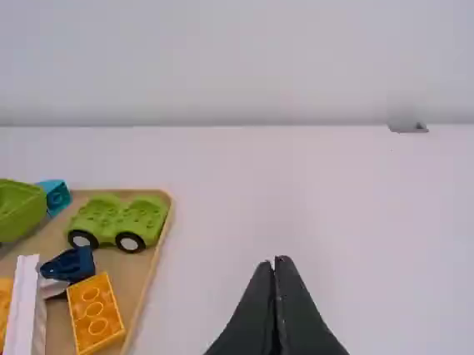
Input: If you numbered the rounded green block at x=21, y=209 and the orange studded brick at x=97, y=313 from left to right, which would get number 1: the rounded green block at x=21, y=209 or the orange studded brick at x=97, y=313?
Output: the rounded green block
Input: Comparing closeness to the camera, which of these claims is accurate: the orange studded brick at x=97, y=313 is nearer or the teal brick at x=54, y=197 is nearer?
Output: the orange studded brick is nearer
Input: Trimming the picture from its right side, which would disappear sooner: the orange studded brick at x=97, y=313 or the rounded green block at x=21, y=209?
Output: the orange studded brick
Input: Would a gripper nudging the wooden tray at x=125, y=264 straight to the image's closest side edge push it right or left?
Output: left
